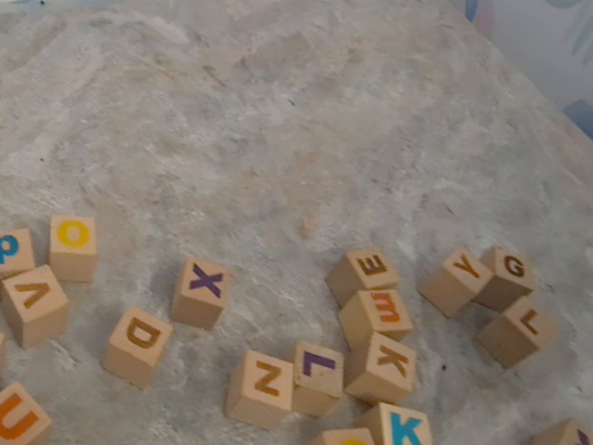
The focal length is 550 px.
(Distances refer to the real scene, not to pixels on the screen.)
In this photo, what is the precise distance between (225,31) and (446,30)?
283 millimetres

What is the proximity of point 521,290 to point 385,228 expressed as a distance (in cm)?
10.2

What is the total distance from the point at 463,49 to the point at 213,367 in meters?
0.513

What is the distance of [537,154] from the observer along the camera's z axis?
2.122 feet

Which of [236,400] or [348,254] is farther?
[348,254]

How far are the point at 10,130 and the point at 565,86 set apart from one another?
632mm

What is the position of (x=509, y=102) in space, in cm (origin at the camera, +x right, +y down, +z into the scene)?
(20.3, -10.8, 69.2)

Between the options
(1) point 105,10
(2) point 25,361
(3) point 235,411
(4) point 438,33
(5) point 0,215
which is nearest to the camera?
(2) point 25,361

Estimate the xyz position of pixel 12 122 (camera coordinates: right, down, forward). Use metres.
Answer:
(-0.217, -0.076, 0.401)

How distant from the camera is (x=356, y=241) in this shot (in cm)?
46.9

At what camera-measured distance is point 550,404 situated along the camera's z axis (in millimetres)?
445

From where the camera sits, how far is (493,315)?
1.572ft

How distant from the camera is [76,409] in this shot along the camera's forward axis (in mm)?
287

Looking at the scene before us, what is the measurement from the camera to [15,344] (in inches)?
11.56

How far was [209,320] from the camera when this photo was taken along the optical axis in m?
0.352

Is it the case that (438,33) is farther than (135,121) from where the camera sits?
Yes

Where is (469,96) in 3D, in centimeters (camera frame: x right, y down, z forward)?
(16.1, -11.3, 67.0)

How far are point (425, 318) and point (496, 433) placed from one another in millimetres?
85

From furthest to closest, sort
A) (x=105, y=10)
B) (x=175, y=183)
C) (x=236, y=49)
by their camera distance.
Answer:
(x=236, y=49), (x=105, y=10), (x=175, y=183)

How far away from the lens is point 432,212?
1.737 ft

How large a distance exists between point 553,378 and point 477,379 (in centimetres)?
6.4

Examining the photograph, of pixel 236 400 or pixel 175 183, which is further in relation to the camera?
pixel 175 183

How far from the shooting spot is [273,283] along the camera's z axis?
0.409 metres
